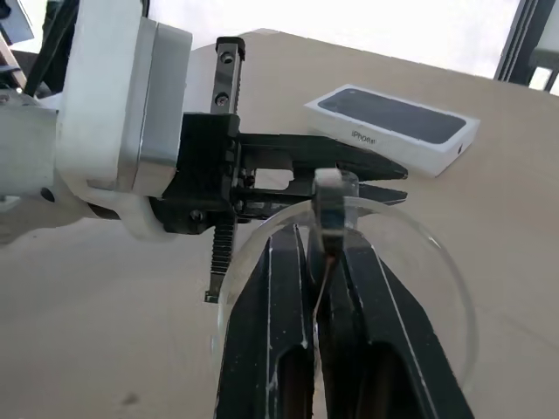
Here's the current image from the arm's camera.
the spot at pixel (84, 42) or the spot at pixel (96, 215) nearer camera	The spot at pixel (84, 42).
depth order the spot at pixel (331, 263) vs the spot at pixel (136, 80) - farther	The spot at pixel (136, 80).
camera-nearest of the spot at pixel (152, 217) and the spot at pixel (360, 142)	The spot at pixel (152, 217).
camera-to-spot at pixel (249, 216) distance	0.167 m.
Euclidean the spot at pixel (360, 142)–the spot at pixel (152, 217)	0.290 m.
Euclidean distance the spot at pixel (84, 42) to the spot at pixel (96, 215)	0.086 m.
